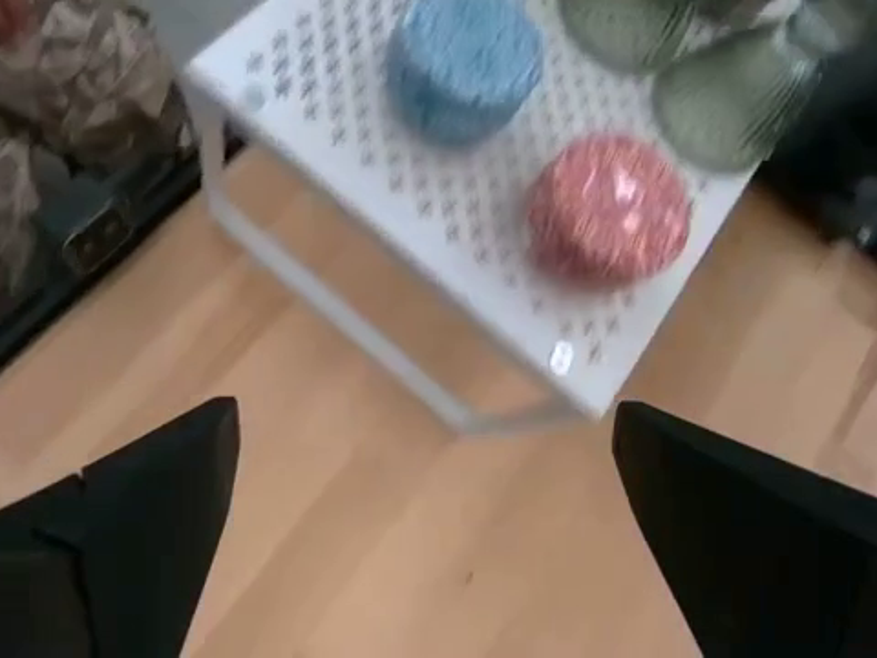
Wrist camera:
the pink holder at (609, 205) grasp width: 0.06 m
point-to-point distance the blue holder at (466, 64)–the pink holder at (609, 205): 0.08 m
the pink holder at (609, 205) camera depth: 0.23 m
